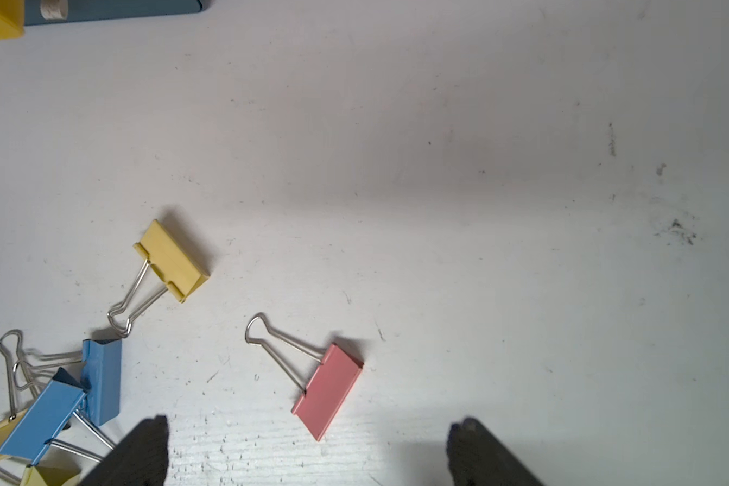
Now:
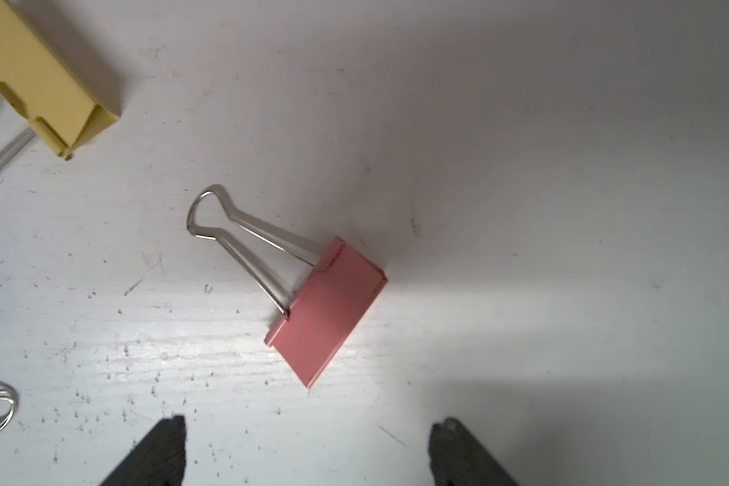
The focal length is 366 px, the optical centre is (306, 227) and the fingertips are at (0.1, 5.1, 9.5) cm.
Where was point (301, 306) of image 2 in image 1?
[312, 387]
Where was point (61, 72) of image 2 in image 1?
[184, 259]
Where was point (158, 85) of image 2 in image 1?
[230, 258]
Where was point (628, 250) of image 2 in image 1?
[523, 346]
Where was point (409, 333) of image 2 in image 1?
[384, 407]
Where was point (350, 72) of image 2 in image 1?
[336, 246]
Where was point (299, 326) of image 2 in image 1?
[311, 400]
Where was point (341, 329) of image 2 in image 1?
[336, 401]
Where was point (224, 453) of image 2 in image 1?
out of view
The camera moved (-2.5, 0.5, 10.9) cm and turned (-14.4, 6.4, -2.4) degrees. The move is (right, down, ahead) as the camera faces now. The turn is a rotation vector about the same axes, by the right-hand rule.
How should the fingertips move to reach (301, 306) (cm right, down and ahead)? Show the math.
Same point in image 1: (312, 387)
Lens distortion: small
With the camera's turn undone = (312, 387) rotated by (14.4, -6.4, 2.4) degrees = (267, 286)
Disparity in x = 267 − 301 = -34 px
Pixels from centre = 267 − 306 = -39 px
Depth = (focal length × move right − pixels from centre × move ahead) / disparity = (366 × (-2.5) − (-39) × 10.9) / (-34) = (-915 − (-425.1)) / (-34) = -489.9 / (-34) = 14.4 cm
Right of the camera ≈ -0.2 cm
Down from the camera ≈ 2.9 cm
From the fingertips = (right, down, depth) − fingertips = (-0.2, 2.9, 14.4) − (0.1, 5.1, 9.5) = (-0.3, -2.2, 4.9) cm
Between the fingers? no
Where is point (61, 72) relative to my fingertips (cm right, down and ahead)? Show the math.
Same point in image 1: (184, 259)
Lens distortion: small, but non-square pixels can throw off triangulation
Depth ≈ 12.5 cm
Right of the camera ≈ -8.4 cm
Down from the camera ≈ -5.0 cm
From the fingertips = (right, down, depth) − fingertips = (-8.4, -5.0, 12.5) − (0.1, 5.1, 9.5) = (-8.5, -10.1, 3.0) cm
Between the fingers? no
